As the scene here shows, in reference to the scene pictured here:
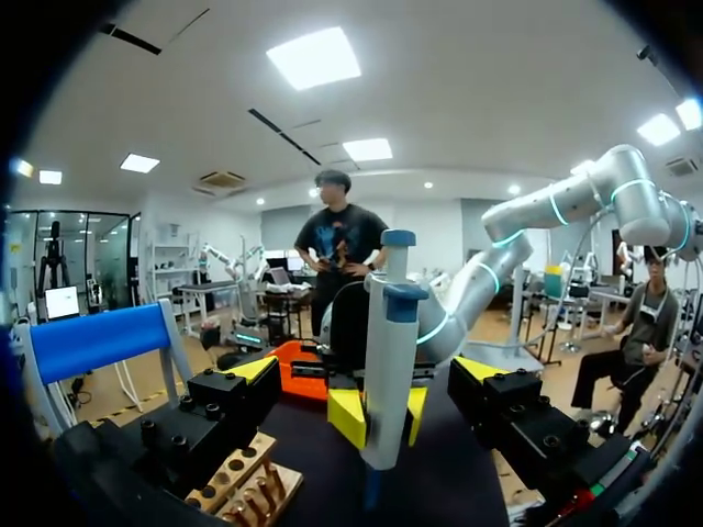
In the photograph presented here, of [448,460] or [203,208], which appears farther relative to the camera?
[203,208]

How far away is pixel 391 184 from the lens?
4283mm

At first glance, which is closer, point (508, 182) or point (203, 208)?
point (508, 182)

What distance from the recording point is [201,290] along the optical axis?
99.85 inches

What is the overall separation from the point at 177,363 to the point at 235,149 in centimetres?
320.4

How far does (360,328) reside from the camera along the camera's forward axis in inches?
8.72

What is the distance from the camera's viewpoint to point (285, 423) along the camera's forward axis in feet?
1.278

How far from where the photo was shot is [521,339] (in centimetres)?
262.4

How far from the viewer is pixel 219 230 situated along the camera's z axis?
4.791 meters

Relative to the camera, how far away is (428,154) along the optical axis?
118.57 inches

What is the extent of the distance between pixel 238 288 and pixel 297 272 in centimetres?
292.8

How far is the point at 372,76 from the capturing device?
1.423 meters

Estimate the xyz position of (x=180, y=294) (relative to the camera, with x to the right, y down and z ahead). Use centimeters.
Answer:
(-276.5, 30.4, 274.9)

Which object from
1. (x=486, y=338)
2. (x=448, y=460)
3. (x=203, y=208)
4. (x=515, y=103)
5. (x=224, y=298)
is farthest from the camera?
(x=224, y=298)

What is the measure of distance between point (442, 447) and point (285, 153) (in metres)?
3.511

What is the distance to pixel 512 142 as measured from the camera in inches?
86.59

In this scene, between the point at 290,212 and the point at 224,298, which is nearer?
the point at 224,298

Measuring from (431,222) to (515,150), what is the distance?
9.215 feet

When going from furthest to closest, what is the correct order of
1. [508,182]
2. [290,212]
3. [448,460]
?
[290,212], [508,182], [448,460]

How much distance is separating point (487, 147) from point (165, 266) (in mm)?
5795

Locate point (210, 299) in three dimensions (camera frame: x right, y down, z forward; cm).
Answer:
(-344.1, 55.2, 445.2)

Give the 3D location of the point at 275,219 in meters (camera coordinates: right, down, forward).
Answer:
(-2.442, -1.558, 6.073)

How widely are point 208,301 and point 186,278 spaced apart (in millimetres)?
745
